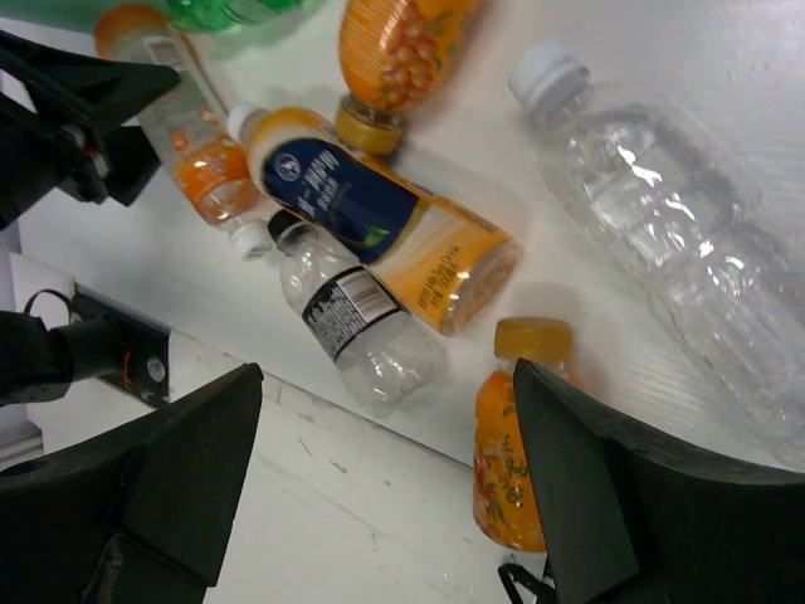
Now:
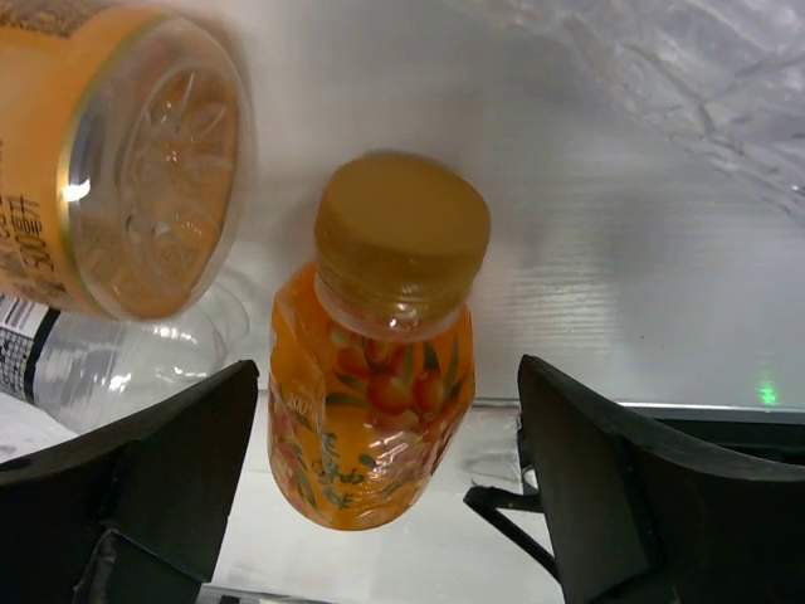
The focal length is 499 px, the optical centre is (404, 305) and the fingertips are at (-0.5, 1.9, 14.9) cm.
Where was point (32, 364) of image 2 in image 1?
[353, 337]
